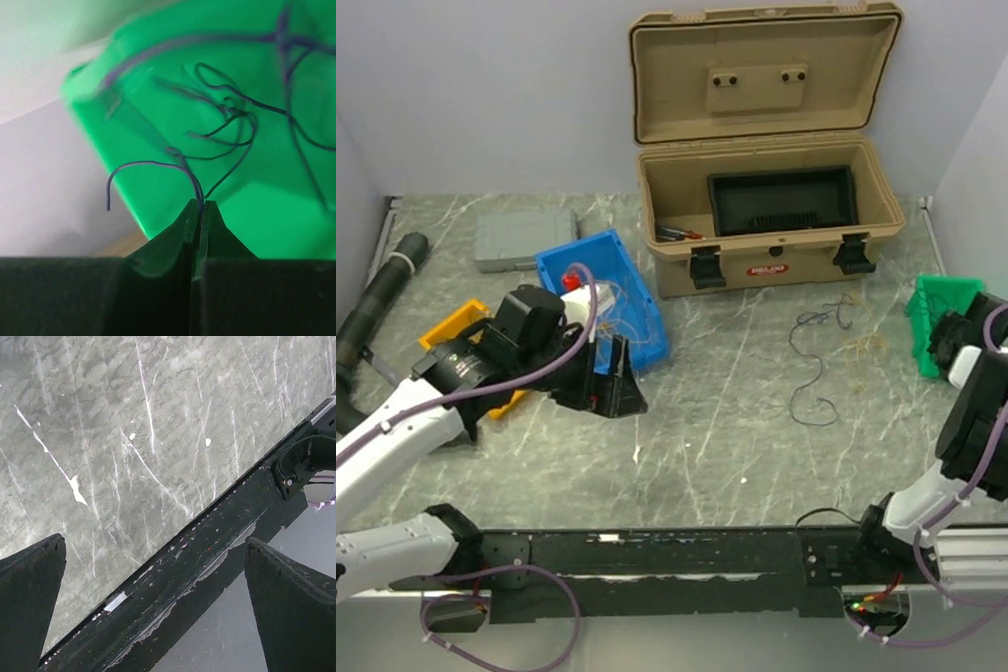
what depth is the surface at 104,137 at
Answer: 188 mm
The surface at 200,248 and the surface at 292,138: which of them is farther from the lens?
Answer: The surface at 292,138
What depth would a depth sensor at the camera report for the surface at 237,130?
Answer: 165 mm
How far off is the surface at 174,68 from whoever took this picture?
Answer: 161 mm
Tell me the distance from the camera to the surface at 227,189.
Answer: 182 mm
Work out how far the surface at 237,130 is from the surface at 93,173.
Answer: 369 mm
What distance is the surface at 93,173 from the camera at?
Answer: 500 mm
